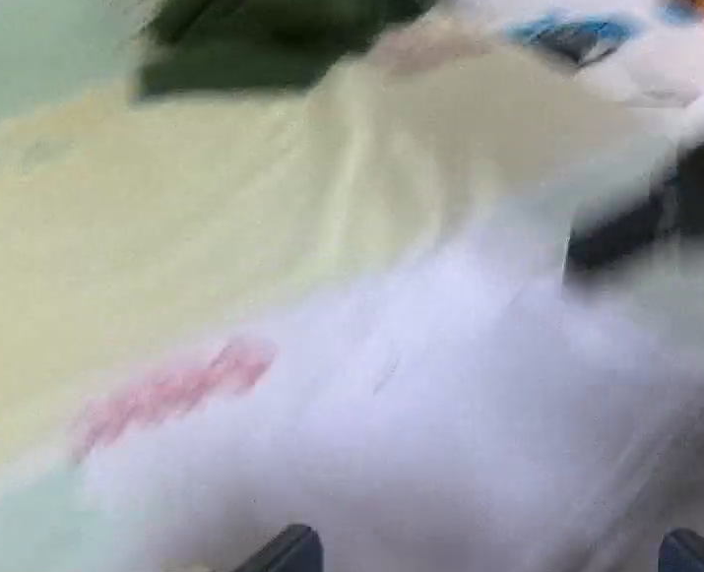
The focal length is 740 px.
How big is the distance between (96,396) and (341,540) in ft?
0.50

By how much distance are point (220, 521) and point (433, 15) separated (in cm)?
61.0

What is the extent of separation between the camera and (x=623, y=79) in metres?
0.97

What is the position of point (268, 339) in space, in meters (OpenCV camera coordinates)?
(-0.033, 0.020, 0.285)

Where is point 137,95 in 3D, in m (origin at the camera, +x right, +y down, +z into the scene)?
(-0.173, -0.151, 0.550)

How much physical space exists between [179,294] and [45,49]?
0.39 m

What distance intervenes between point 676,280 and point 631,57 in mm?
769

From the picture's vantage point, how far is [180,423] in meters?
0.25

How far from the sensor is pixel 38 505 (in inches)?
10.81

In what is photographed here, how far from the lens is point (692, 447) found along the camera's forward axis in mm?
257

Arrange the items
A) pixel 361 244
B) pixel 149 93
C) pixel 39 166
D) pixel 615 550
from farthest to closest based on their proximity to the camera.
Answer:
1. pixel 149 93
2. pixel 39 166
3. pixel 361 244
4. pixel 615 550

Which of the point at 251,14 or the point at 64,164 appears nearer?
the point at 64,164

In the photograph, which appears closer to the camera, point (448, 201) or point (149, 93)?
point (448, 201)

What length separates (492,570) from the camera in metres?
0.22

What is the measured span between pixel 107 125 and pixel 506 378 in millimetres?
369

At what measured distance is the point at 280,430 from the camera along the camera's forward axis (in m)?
0.25

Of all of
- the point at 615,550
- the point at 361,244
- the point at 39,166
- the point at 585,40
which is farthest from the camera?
the point at 585,40

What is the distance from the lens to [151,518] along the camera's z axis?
22.4 cm

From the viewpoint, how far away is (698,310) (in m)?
0.38

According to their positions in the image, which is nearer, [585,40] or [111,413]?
[111,413]

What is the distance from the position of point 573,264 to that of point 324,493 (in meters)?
0.12

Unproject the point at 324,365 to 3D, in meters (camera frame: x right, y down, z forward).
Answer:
(-0.011, 0.030, 0.278)

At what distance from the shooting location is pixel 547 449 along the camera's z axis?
0.846 feet
